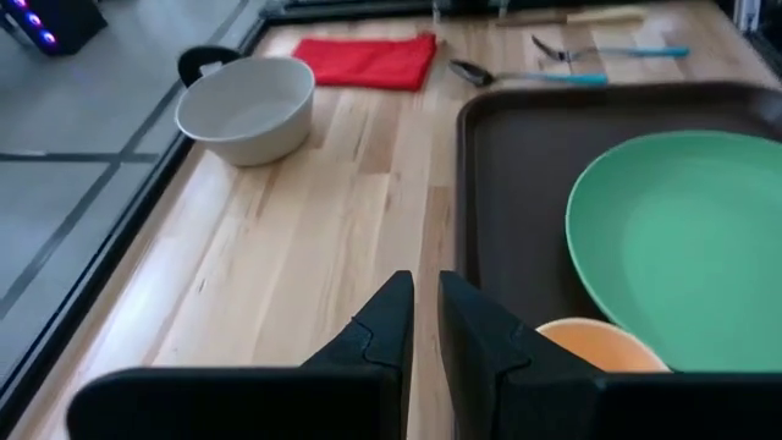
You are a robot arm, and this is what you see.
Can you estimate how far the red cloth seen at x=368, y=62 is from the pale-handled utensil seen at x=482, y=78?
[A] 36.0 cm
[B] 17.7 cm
B
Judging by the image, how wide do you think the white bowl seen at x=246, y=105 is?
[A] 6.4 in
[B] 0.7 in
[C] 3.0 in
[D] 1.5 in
A
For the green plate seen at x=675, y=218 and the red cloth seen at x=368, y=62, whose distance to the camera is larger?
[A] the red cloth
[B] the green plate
A
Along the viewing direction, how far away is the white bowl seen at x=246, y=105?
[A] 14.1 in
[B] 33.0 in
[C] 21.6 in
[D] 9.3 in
C
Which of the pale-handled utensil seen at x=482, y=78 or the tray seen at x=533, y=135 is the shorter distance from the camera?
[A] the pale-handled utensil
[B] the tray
B
